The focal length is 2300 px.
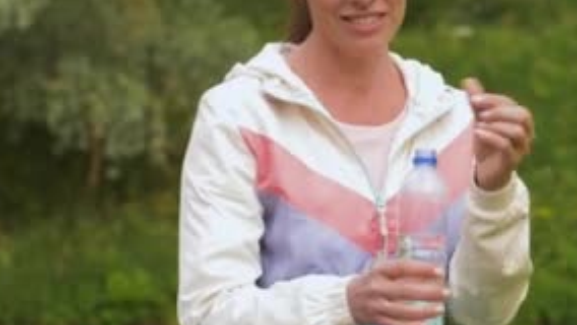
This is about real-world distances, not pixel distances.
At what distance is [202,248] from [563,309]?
75.5ft

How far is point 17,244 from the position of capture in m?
28.8

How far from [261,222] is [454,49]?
27493 mm

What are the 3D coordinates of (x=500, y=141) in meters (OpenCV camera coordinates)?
(0.33, -0.03, 3.60)

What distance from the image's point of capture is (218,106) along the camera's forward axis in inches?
150

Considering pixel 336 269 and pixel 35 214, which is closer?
pixel 336 269

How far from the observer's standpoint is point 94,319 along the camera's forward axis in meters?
27.4

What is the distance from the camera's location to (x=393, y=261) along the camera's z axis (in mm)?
3477

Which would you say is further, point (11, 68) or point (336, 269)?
point (11, 68)

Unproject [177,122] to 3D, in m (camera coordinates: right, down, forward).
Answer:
(-1.32, -0.47, 27.58)

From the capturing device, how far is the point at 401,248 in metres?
3.69

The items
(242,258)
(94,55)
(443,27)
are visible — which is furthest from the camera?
(443,27)

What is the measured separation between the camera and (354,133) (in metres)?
3.83

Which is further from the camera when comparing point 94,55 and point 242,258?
point 94,55

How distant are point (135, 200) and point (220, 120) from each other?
26121mm

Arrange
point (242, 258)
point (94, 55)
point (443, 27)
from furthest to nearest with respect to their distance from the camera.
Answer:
point (443, 27) → point (94, 55) → point (242, 258)

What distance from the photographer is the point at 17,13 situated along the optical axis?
79.1ft

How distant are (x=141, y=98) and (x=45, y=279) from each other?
11.1 feet

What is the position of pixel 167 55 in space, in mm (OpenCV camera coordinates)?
(-1375, -1215, 26316)

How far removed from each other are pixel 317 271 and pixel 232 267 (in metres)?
0.16

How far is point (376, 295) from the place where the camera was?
3468 millimetres

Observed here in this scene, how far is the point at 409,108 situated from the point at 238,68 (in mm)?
294

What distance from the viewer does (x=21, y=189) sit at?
30259mm
